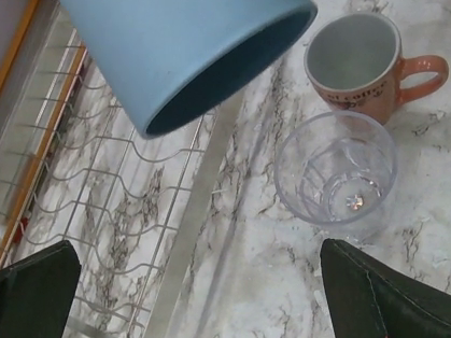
Prompt: Assuming grippers parked at each side edge of the image and the closer one picks things up, will the right gripper pick up the orange mug?
Response: Yes.

Prompt: Suppose someone insists the orange mug is not closer to the camera than the light blue cup. Are they wrong or right?
Response: Right.

Prompt: Should a planner that only sees the right half of the picture be able to grasp the orange mug?
Response: Yes.

